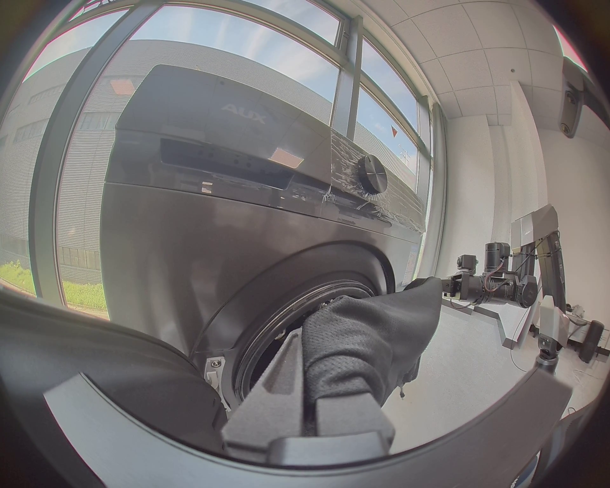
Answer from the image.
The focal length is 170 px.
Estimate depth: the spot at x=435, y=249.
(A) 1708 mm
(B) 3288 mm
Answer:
A
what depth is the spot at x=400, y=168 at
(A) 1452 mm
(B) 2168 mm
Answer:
A
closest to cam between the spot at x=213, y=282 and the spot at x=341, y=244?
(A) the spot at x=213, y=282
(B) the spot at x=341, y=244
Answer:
A
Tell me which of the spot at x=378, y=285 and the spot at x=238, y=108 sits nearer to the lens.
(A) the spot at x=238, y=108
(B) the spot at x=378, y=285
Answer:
A
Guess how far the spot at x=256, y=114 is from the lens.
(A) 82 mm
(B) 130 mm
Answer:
B
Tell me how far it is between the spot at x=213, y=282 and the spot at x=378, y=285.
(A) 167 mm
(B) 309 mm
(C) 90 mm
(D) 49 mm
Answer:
B
